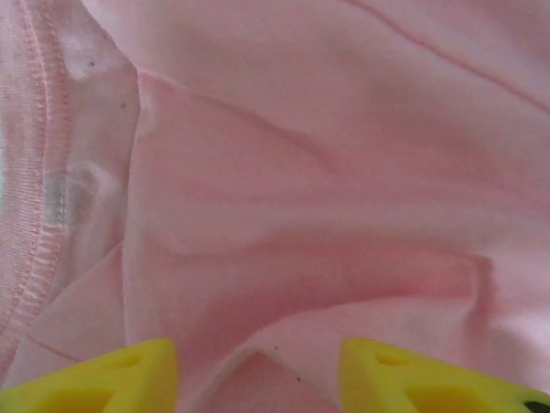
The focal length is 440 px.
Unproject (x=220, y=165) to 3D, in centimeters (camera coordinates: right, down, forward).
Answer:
(-1.7, -1.3, 13.7)

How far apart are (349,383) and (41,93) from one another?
124mm

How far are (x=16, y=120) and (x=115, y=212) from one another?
0.043 metres

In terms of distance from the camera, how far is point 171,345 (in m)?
0.089

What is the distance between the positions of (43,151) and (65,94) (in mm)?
20

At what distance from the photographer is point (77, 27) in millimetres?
132

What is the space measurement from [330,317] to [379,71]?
7.5 cm

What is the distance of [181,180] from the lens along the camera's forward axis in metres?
0.138

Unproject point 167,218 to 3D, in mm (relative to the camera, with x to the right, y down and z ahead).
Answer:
(-34, 4, 134)

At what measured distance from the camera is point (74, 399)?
0.070 meters

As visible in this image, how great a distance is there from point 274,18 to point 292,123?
32mm

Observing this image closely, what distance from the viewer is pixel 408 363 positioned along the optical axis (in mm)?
78

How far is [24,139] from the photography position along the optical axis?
13.5 centimetres

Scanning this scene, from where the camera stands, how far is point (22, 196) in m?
0.137

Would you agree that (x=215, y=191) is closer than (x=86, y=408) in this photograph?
No

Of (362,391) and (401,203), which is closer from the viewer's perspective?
(362,391)

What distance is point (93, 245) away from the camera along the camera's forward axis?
0.139 meters

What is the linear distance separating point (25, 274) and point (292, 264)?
0.088 meters

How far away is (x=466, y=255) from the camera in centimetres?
13.5

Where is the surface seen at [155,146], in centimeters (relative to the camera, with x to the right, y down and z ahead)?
(-3.8, -1.9, 13.6)
